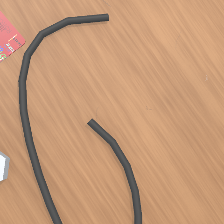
1. From this vantage point, how far off is the surface at [48, 65] in m? Round it. Digits only.
0.24
2. Guess how far the surface at [12, 84] is from the lens. Use m. Round it. Digits only.
0.23
3. Could you tell me how far apart the surface at [138, 160] and the surface at [48, 65] really are in m? Round it. Digits only.
0.10
4. What's the depth of the surface at [193, 27] in this frame in m? Round it. Digits only.
0.25
5. the depth at the surface at [105, 23] in m? Round it. Digits only.
0.24
6. How far does the surface at [138, 160] lie from the point of view of this shot in m? Round it. Digits only.
0.23
